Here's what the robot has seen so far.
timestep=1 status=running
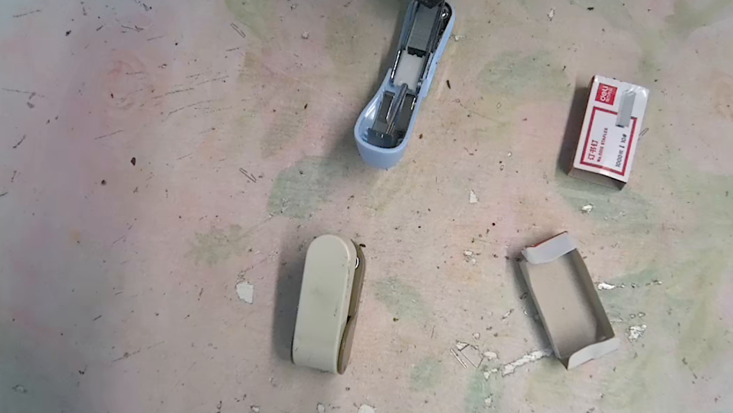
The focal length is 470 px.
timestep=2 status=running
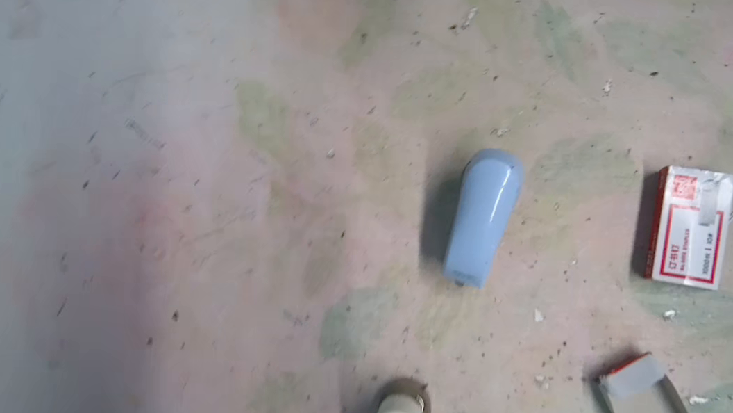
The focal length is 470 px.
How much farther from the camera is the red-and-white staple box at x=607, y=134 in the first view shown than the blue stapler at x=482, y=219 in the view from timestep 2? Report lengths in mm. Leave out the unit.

37

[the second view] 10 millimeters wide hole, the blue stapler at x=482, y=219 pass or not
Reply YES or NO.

NO

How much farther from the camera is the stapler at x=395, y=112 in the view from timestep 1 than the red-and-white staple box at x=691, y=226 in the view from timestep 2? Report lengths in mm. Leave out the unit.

34

